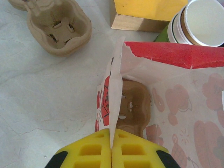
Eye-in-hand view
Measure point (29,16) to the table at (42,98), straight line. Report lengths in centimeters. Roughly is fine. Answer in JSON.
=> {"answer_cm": 16}
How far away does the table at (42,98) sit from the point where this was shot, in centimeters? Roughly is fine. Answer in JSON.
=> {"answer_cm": 29}
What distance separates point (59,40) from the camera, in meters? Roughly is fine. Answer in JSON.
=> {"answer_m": 0.29}
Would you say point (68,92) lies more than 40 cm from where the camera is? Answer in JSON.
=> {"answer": false}
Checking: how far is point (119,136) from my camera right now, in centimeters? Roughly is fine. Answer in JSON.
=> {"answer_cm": 8}
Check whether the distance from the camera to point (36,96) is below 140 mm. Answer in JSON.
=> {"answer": false}
